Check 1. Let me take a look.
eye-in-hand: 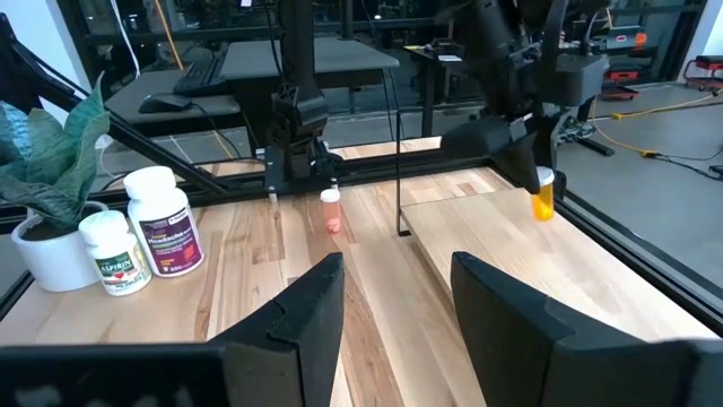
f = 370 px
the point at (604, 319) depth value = 33.3 cm
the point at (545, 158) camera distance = 40.4 cm
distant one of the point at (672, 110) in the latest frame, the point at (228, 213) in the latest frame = the point at (672, 110) in the latest frame
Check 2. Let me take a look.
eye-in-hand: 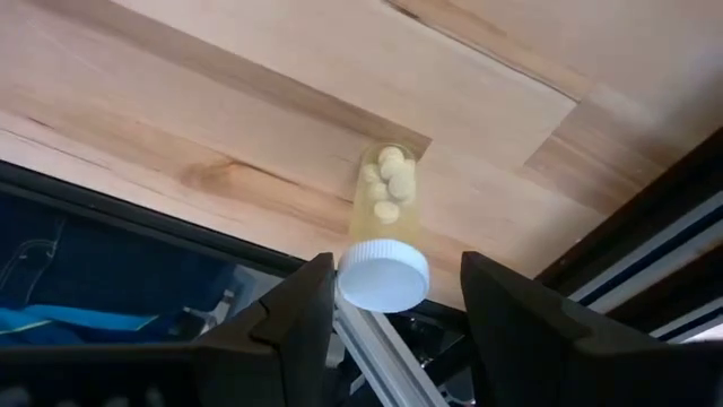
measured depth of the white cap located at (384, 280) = 10.2 cm
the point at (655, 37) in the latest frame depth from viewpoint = 10.9 cm
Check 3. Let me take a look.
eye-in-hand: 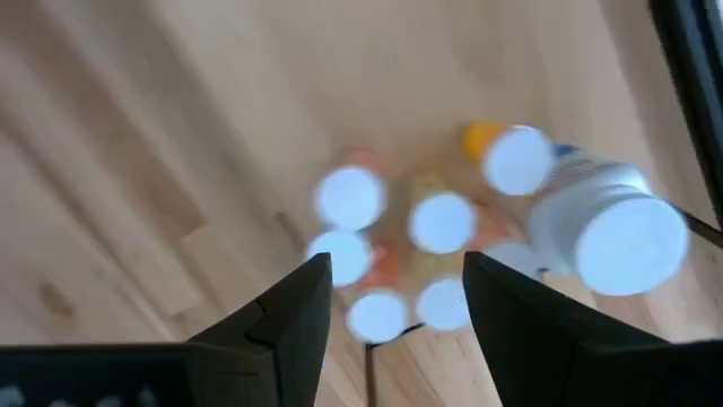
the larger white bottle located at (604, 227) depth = 12.1 cm
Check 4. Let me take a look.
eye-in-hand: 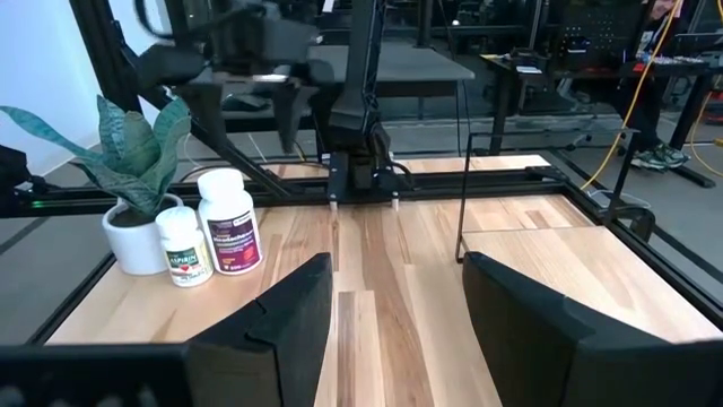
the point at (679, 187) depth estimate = 245.0 cm
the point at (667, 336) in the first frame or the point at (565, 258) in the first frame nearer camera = the point at (667, 336) in the first frame
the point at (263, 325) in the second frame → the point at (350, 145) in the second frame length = 9.5 cm
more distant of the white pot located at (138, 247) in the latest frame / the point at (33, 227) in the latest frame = the point at (33, 227) in the latest frame
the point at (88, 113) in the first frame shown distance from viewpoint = 42.2 cm
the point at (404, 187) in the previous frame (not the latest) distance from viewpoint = 20.8 cm
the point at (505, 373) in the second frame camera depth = 8.0 cm
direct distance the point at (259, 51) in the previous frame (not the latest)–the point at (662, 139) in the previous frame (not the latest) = 24.9 cm
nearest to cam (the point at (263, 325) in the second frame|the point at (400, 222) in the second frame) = the point at (263, 325) in the second frame
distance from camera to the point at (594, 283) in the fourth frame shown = 40.8 cm
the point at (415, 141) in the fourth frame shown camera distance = 297.4 cm
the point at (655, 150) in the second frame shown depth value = 13.5 cm
